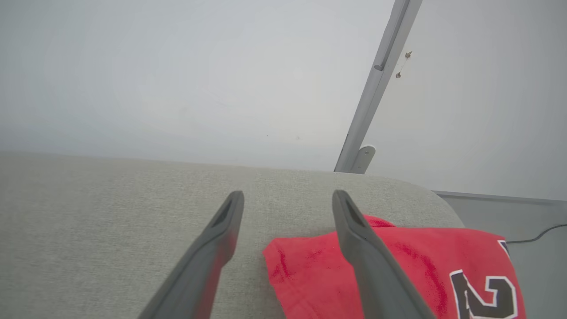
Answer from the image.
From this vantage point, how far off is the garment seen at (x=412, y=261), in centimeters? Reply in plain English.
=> The garment seen at (x=412, y=261) lies at roughly 18.7 cm from the camera.
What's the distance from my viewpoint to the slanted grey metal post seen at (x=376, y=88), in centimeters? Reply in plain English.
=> The slanted grey metal post seen at (x=376, y=88) has a depth from the camera of 46.0 cm.
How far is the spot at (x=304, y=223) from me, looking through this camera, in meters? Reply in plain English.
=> The z-distance from the camera to the spot at (x=304, y=223) is 0.273 m.
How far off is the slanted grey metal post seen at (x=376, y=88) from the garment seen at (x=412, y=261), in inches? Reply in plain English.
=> Measured point to point, the garment seen at (x=412, y=261) and the slanted grey metal post seen at (x=376, y=88) are 14.7 in apart.
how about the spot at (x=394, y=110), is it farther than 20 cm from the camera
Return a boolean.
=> true
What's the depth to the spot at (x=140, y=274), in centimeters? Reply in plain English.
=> The spot at (x=140, y=274) has a depth from the camera of 21.2 cm.
